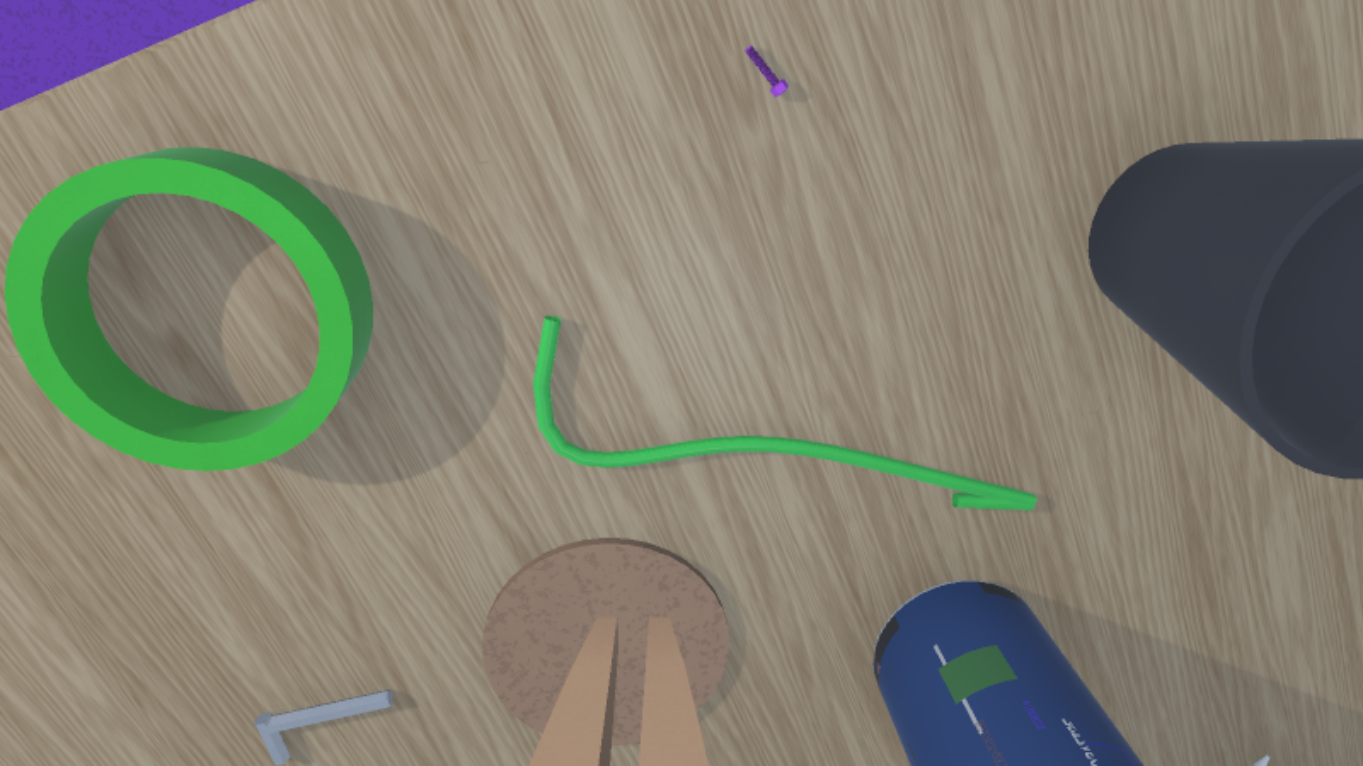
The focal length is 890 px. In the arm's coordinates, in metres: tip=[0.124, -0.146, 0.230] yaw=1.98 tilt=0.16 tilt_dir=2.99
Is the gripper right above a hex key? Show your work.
Hex key: at (314, 715)
Where the gripper would land: (621, 328)
Gap right in the picture ≈ -0.120 m
Gap up in the picture ≈ -0.144 m
Picture right, in the arm's axes = (cos(yaw), sin(yaw)) = (cos(1.98), sin(1.98)) = (-0.398, 0.917)
Picture up, in the arm's axes = (-sin(yaw), cos(yaw)) = (-0.917, -0.398)
Move = gap right × picture right + gap up × picture up = -0.120 × (-0.398, 0.917) + (-0.144) × (-0.917, -0.398) = (0.180, -0.053) m
Target = tip + move = (0.124, -0.146) + (0.180, -0.053) = (0.304, -0.199) m
Distance to move = √(0.180² + (-0.053)²) = 0.188 m
Lined up (within 0.02 m)? 0.188 ≥ 0.02, so no
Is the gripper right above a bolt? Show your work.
Bolt: at (767, 72)
Where the gripper would land: (621, 328)
Gap right in the picture ≈ 0.047 m
Gap up in the picture ≈ 0.080 m
Picture right, in the arm's axes = (cos(yaw), sin(yaw)) = (cos(1.98), sin(1.98)) = (-0.398, 0.917)
Picture up, in the arm's axes = (-sin(yaw), cos(yaw)) = (-0.917, -0.398)
Move = gap right × picture right + gap up × picture up = 0.047 × (-0.398, 0.917) + 0.080 × (-0.917, -0.398) = (-0.092, 0.011) m
Target = tip + move = (0.124, -0.146) + (-0.092, 0.011) = (0.032, -0.135) m
Distance to move = √((-0.092)² + 0.011²) = 0.093 m
Lined up (within 0.02 m)? 0.093 ≥ 0.02, so no
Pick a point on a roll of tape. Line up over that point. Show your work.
Roll of tape: at (99, 373)
Where the gripper would land: (621, 328)
Gap right in the picture ≈ -0.160 m
Gap up in the picture ≈ -0.004 m
Picture right, in the arm's axes = (cos(yaw), sin(yaw)) = (cos(1.98), sin(1.98)) = (-0.398, 0.917)
Picture up, in the arm's axes = (-sin(yaw), cos(yaw)) = (-0.917, -0.398)
Move = gap right × picture right + gap up × picture up = -0.160 × (-0.398, 0.917) + (-0.004) × (-0.917, -0.398) = (0.067, -0.145) m
Target = tip + move = (0.124, -0.146) + (0.067, -0.145) = (0.191, -0.291) m
Distance to move = √(0.067² + (-0.145)²) = 0.160 m
Lined up already (within 0.02 m)? 0.160 ≥ 0.02, so no
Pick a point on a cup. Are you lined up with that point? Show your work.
Cup: at (1321, 310)
Where the gripper would land: (621, 328)
Gap right in the picture ≈ 0.212 m
Gap up in the picture ≈ 0.009 m
Picture right, in the arm's axes = (cos(yaw), sin(yaw)) = (cos(1.98), sin(1.98)) = (-0.398, 0.917)
Picture up, in the arm's axes = (-sin(yaw), cos(yaw)) = (-0.917, -0.398)
Move = gap right × picture right + gap up × picture up = 0.212 × (-0.398, 0.917) + 0.009 × (-0.917, -0.398) = (-0.093, 0.191) m
Target = tip + move = (0.124, -0.146) + (-0.093, 0.191) = (0.031, 0.045) m
Distance to move = √((-0.093)² + 0.191²) = 0.212 m
Lined up (within 0.02 m)? 0.212 ≥ 0.02, so no
